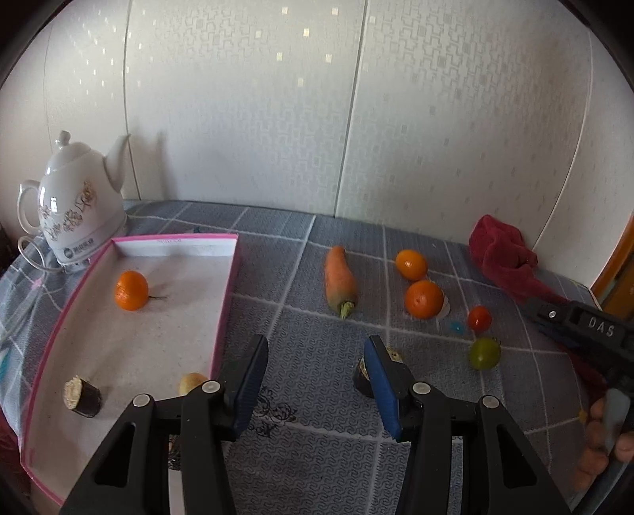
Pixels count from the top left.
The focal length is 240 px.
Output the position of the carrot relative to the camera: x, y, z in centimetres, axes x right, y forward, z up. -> 2.2, 22.3, -0.6
